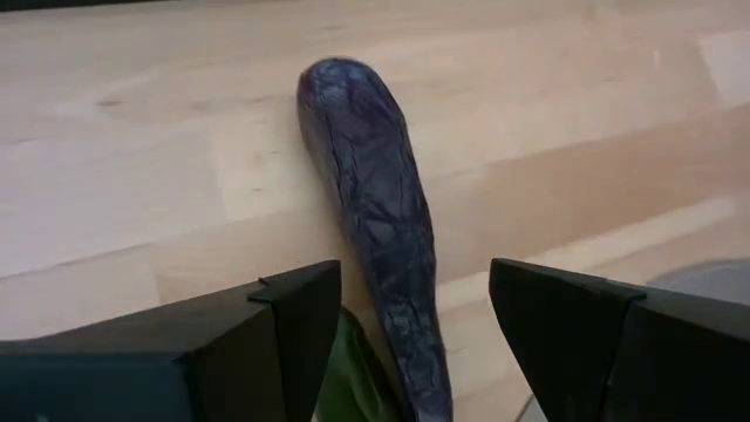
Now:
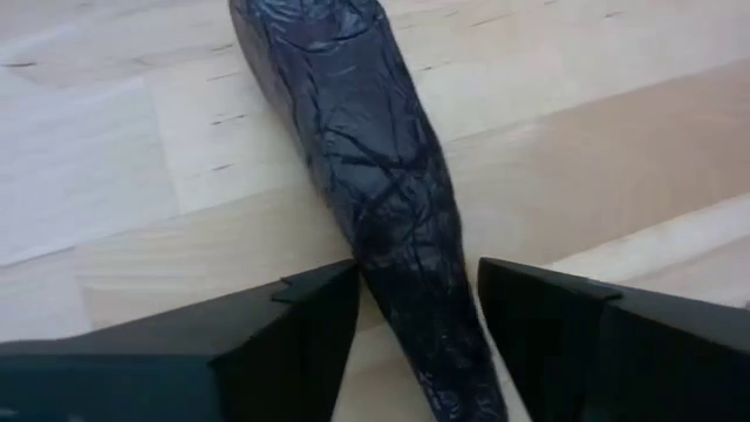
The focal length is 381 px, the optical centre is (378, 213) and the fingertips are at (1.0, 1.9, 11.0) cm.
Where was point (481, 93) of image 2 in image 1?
[447, 144]
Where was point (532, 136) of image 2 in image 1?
[480, 178]
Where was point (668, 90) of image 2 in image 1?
[576, 152]
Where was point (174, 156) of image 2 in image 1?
[223, 180]
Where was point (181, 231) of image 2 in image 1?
[228, 235]
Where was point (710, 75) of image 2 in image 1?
[605, 143]
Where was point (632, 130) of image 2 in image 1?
[549, 179]
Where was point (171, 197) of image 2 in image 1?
[221, 210]
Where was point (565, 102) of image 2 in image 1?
[505, 155]
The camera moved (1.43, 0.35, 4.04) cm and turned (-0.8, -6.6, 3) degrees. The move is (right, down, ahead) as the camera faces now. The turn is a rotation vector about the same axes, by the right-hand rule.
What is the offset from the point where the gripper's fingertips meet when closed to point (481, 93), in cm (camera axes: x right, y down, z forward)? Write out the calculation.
Match in image 1: (447, 144)
Lens distortion: small
Corrected for the turn = (447, 144) rotated by (0.8, 6.6, -3) degrees = (490, 132)
Shift in y = 132 − 93 = 39 px
Pixels from centre = 132 − 213 = -81 px
Depth = (focal length × move down − pixels from centre × move ahead) / shift = (381 × 0.35 − (-81) × 4.04) / 39 = (133.35 − (-327.24)) / 39 = 460.59 / 39 = 11.8 cm
Right of the camera = (x − centre x) × depth / focal length = (481 − 378) × 11.8 / 381 = 3.2 cm
Down from the camera = (y − centre y) × depth / focal length = (93 − 213) × 11.8 / 381 = -3.7 cm
Offset = (right, down, depth) − fingertips = (3.2, -3.7, 11.8) − (1.0, 1.9, 11.0) = (2.2, -5.6, 0.8) cm
Between the fingers? no
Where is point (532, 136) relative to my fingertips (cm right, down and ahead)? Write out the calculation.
Match in image 1: (480, 178)
Lens distortion: small
Corrected for the turn = (480, 178) rotated by (0.8, 6.6, -3) degrees = (527, 164)
Shift in y = 164 − 136 = 28 px
Pixels from centre = 164 − 213 = -49 px
Depth = (focal length × move down − pixels from centre × move ahead) / shift = (381 × 0.35 − (-49) × 4.04) / 28 = (133.35 − (-197.96)) / 28 = 331.31 / 28 = 11.8 cm
Right of the camera = (x − centre x) × depth / focal length = (532 − 378) × 11.8 / 381 = 4.8 cm
Down from the camera = (y − centre y) × depth / focal length = (136 − 213) × 11.8 / 381 = -2.4 cm
Offset = (right, down, depth) − fingertips = (4.8, -2.4, 11.8) − (1.0, 1.9, 11.0) = (3.8, -4.3, 0.8) cm
Between the fingers? no
